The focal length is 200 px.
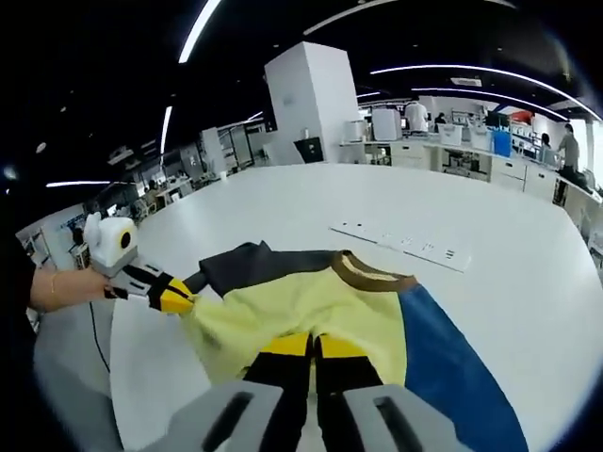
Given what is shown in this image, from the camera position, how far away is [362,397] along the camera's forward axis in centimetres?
4.8

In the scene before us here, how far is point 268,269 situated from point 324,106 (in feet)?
8.93

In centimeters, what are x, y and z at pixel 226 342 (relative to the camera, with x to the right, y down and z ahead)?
(-9.1, 10.8, 18.1)

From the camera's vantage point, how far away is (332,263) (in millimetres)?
318

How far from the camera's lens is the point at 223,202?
84.9 cm

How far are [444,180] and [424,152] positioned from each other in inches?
60.17

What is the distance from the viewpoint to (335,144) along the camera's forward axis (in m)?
2.57

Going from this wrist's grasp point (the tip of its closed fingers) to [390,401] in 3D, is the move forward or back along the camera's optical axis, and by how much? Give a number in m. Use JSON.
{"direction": "back", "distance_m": 0.083}

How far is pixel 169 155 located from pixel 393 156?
5.91 m

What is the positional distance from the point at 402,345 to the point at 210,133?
6555 millimetres

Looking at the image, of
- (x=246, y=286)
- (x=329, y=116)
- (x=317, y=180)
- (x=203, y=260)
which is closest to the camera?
(x=246, y=286)

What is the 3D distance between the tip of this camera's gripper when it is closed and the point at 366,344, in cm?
9.0

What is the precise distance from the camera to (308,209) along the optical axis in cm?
55.6

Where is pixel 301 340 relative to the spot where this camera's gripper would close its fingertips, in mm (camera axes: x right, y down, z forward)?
(-16, -5, -35)

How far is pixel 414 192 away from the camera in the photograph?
21.02 inches

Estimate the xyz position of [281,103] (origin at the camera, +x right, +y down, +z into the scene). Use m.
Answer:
(-0.473, -2.187, 2.539)

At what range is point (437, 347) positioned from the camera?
159 millimetres

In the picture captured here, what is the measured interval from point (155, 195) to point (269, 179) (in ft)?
15.84

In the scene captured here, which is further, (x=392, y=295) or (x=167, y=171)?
(x=167, y=171)

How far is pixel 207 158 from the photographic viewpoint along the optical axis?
504.0 centimetres

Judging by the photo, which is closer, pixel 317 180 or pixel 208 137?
pixel 317 180

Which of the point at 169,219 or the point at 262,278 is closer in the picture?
the point at 262,278

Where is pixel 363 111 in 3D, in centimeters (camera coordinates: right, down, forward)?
(154.5, -389.2, 484.5)

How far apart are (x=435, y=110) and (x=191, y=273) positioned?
6734 mm

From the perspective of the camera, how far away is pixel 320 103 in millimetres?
2209

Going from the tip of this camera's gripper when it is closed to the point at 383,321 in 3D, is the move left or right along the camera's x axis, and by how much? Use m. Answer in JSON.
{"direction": "right", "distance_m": 0.073}

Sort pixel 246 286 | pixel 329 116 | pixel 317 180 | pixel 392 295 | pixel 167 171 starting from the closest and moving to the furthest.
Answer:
pixel 392 295
pixel 246 286
pixel 317 180
pixel 329 116
pixel 167 171
